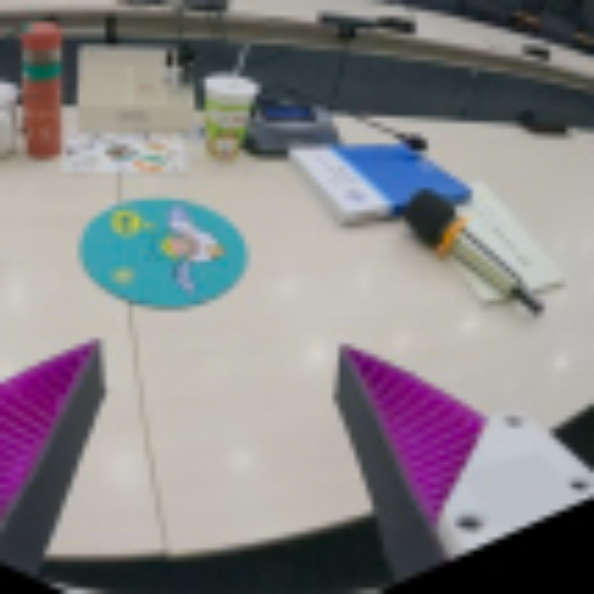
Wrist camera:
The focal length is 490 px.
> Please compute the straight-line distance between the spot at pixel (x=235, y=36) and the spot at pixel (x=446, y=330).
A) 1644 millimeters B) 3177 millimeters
A
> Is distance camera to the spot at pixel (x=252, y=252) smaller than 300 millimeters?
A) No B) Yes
A
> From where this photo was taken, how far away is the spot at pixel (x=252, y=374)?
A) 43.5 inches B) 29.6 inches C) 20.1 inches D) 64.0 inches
C
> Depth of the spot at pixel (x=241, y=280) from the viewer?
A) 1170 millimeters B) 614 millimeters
B
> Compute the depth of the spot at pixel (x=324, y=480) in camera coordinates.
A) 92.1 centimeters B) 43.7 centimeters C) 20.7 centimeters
B
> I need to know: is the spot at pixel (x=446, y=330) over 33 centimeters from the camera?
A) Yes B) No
A
